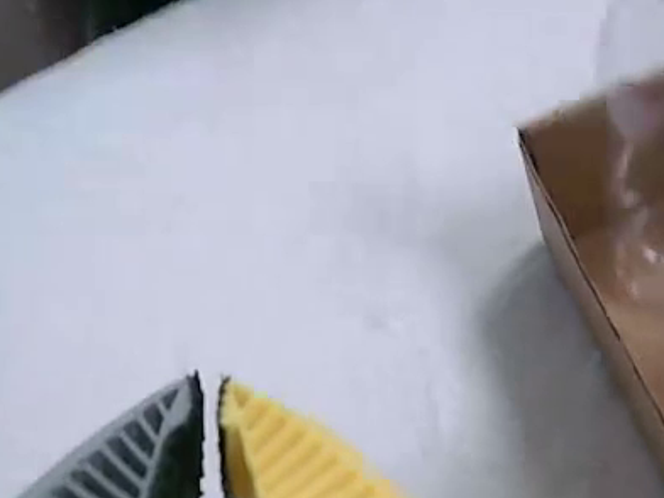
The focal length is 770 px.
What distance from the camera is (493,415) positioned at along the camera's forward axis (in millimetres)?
240

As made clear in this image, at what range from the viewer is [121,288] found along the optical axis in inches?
11.54

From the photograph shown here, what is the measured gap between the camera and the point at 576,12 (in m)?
0.306

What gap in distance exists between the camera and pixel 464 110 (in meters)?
0.298

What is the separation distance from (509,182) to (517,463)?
9.7 centimetres

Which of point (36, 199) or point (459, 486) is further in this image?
point (36, 199)

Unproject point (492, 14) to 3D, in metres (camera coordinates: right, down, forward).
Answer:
(0.063, -0.093, 0.318)

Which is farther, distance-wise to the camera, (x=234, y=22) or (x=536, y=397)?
(x=234, y=22)

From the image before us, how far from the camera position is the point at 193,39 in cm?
35.8

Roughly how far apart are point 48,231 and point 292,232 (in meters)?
0.113

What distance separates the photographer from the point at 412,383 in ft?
0.822

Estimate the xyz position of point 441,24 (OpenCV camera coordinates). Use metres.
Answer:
(0.044, -0.091, 0.323)

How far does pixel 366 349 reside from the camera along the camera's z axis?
0.852 ft

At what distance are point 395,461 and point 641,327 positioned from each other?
82 millimetres

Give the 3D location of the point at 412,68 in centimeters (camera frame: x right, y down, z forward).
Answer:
(3.2, -7.2, 31.5)

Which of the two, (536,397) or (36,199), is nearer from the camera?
(536,397)

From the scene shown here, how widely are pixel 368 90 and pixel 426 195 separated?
5.8 cm

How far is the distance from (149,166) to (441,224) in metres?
0.128

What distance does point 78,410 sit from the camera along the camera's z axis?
0.270m

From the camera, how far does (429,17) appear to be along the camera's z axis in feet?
1.070
